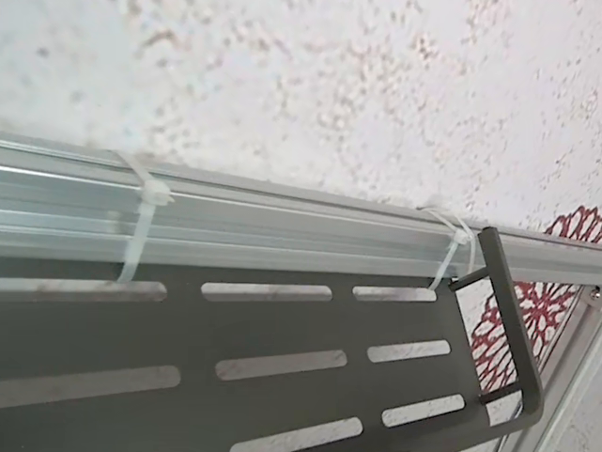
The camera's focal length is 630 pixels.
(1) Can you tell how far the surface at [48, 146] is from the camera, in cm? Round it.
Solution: About 26 centimetres
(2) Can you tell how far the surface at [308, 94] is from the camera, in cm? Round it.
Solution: About 31 centimetres
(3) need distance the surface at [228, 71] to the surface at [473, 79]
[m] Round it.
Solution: About 0.16 metres
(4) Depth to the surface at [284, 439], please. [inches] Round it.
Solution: About 12 inches
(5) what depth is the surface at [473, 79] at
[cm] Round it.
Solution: About 37 centimetres
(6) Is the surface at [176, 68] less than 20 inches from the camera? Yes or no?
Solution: Yes
